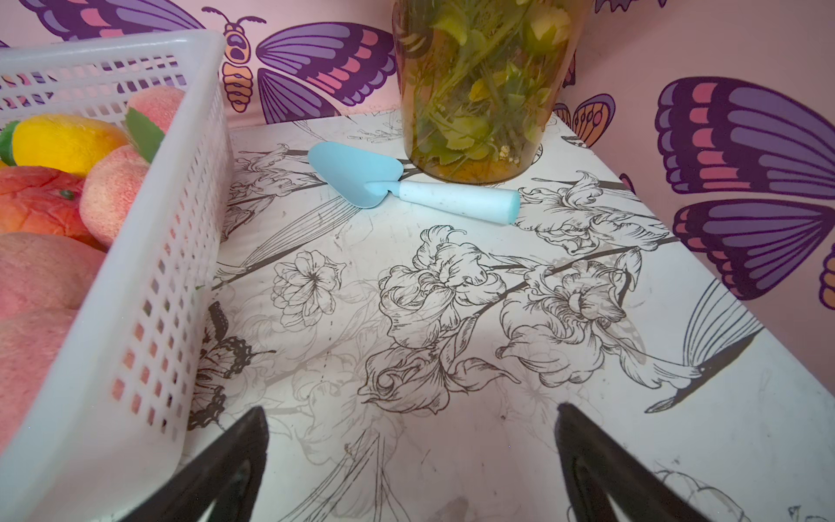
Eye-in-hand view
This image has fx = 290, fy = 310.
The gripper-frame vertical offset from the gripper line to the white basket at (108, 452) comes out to 1cm down.
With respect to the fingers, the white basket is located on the left.
